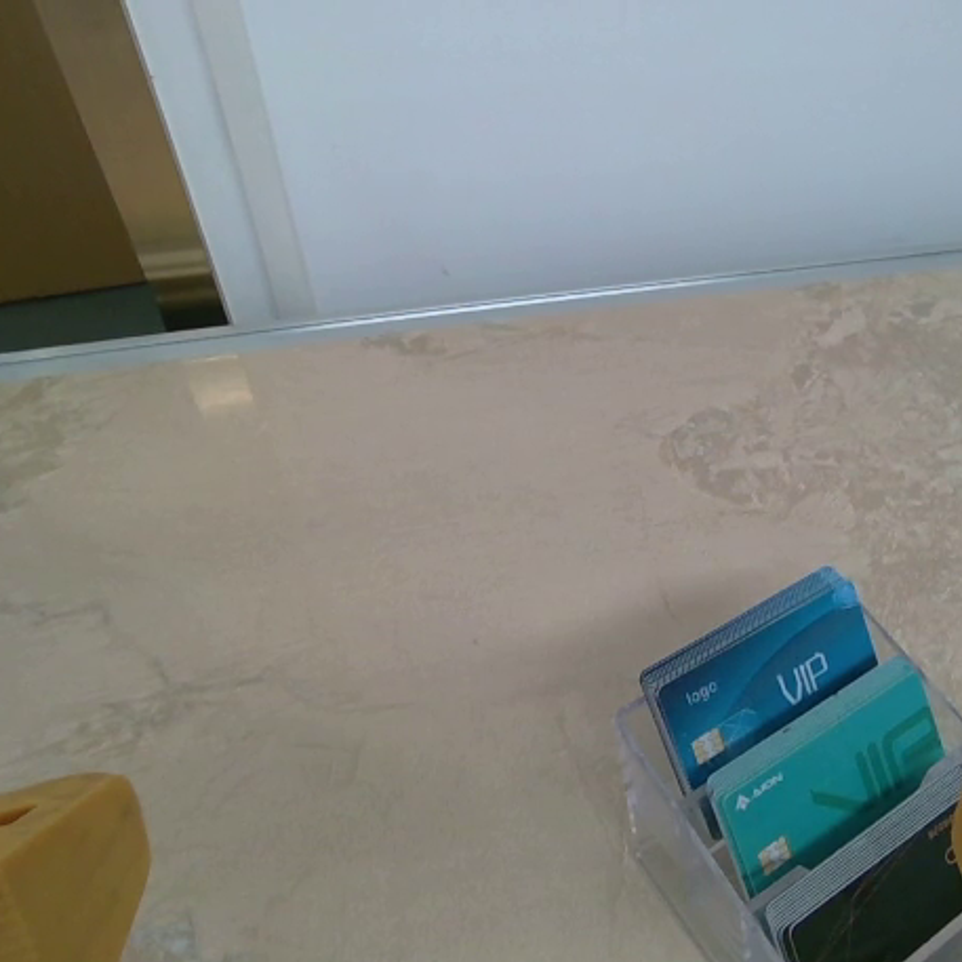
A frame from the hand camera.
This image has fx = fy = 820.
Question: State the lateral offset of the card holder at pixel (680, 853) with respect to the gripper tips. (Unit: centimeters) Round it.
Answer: 4 cm right.

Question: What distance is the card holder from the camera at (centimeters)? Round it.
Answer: 25 cm.

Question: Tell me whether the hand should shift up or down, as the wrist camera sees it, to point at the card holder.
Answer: Down.

